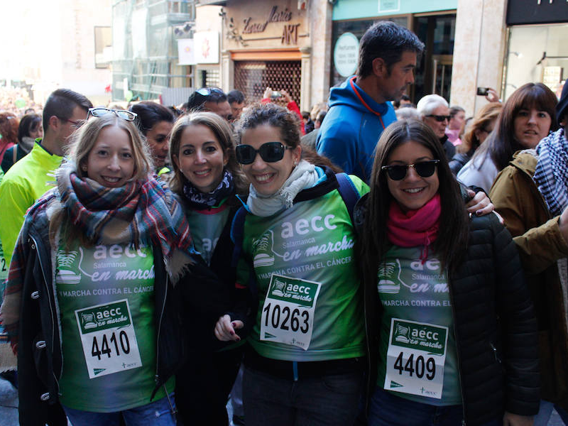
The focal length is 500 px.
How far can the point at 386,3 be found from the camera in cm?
1155

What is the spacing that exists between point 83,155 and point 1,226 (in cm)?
110

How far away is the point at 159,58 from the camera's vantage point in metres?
24.3

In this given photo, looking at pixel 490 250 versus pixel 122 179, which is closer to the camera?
pixel 490 250

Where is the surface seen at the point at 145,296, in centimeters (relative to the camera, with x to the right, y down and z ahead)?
(-62, 37, 224)

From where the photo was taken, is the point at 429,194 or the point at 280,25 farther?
the point at 280,25

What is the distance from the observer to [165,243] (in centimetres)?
224

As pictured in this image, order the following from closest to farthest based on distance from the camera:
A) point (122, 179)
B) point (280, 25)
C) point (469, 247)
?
point (469, 247)
point (122, 179)
point (280, 25)

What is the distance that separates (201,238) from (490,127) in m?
2.70

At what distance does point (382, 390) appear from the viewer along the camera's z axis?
6.94 feet

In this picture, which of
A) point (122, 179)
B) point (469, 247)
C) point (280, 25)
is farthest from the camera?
point (280, 25)

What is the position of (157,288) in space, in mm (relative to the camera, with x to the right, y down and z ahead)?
(-563, 336, 2232)

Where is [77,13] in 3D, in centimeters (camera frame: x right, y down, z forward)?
(-1961, -1894, 4748)

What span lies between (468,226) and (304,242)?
0.65 m

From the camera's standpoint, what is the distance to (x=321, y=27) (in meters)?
13.4

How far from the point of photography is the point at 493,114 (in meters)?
4.00

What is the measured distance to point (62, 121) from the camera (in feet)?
11.1

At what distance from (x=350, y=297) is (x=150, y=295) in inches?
34.9

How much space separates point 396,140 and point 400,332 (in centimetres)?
77

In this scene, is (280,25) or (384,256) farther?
(280,25)

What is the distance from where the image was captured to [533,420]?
2043 mm

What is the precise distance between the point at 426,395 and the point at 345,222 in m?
0.76

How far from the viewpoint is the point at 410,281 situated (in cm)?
198
